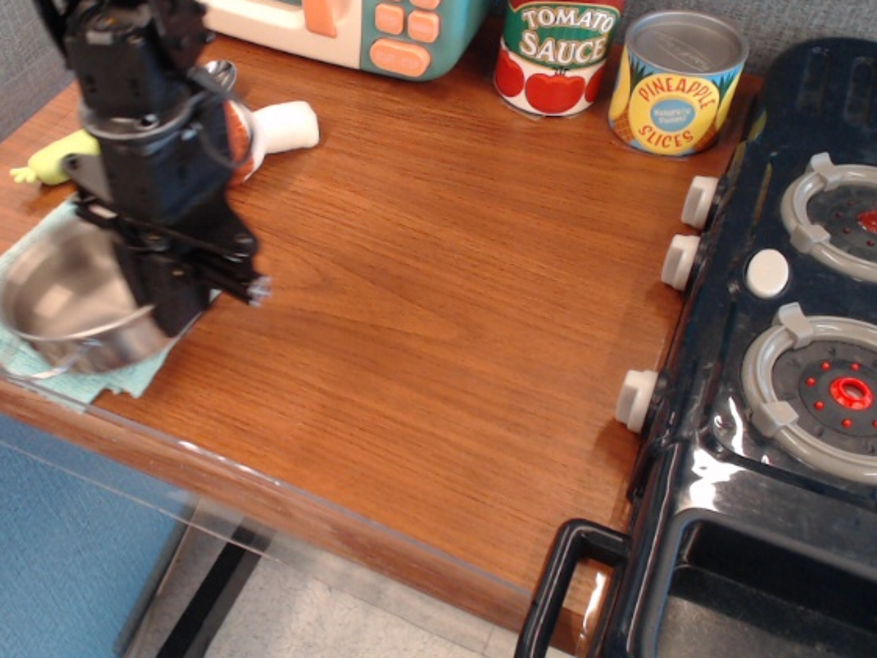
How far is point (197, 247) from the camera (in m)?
0.381
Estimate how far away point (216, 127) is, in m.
0.370
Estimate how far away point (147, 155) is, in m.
0.344
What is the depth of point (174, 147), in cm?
35.3
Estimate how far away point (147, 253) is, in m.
0.398
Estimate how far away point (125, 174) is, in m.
0.358
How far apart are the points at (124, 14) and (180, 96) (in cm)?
3.6
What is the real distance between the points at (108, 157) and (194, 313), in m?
0.085
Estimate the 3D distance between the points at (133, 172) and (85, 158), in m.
0.057
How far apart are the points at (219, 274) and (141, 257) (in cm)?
4.0
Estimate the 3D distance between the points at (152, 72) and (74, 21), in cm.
3.2
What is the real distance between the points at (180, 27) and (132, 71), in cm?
2.2
